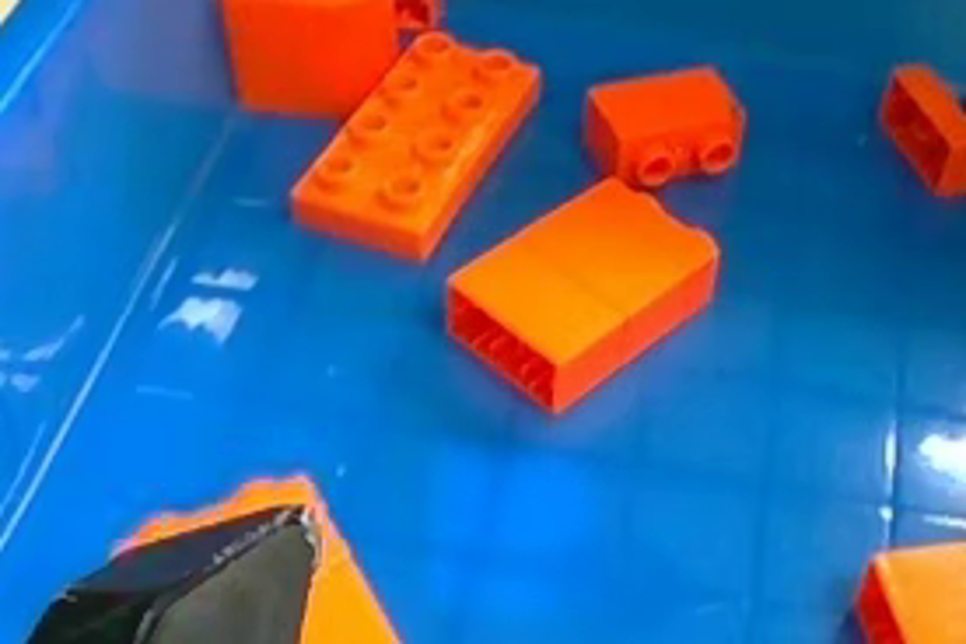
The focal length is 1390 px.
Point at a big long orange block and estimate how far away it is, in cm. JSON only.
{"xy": [568, 299], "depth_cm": 24.6}
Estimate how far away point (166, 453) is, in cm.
23.3
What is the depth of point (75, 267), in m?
0.23
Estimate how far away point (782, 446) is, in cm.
24.9
